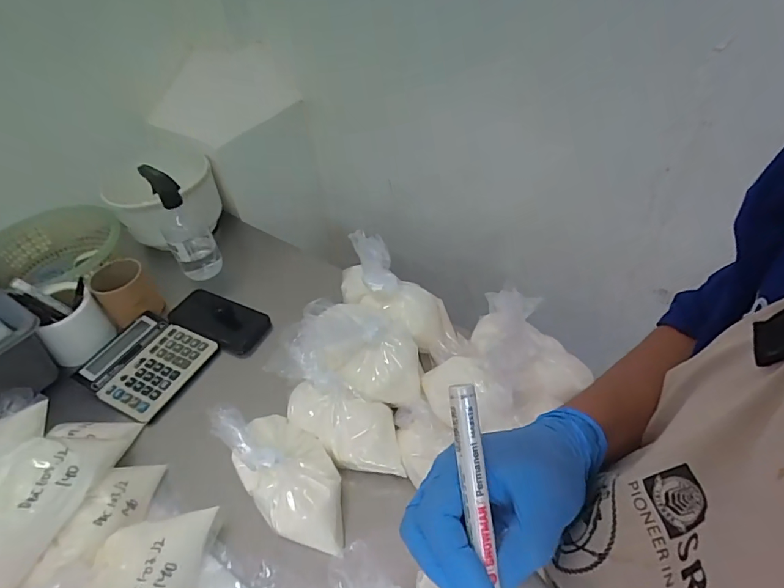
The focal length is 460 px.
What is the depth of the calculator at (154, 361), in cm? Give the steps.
Edges: (181, 326), (107, 404)
Physical size ≈ 16.4 cm
Size in the image = √((181 − 107)² + (404 − 326)²) = 108 px
Depth = focal length × physical size ÷ size in the image = 460 × 16.4 ÷ 108 = 69.9 cm
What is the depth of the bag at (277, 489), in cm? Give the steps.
Edges: (236, 409), (324, 552)
Physical size ≈ 19.1 cm
Size in the image = √((324 − 236)² + (552 − 409)²) = 168 px
Depth = focal length × physical size ÷ size in the image = 460 × 19.1 ÷ 168 = 52.3 cm
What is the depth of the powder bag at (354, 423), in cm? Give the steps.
Edges: (287, 414), (399, 446)
Physical size ≈ 13.9 cm
Size in the image = √((399 − 287)² + (446 − 414)²) = 116 px
Depth = focal length × physical size ÷ size in the image = 460 × 13.9 ÷ 116 = 55.1 cm
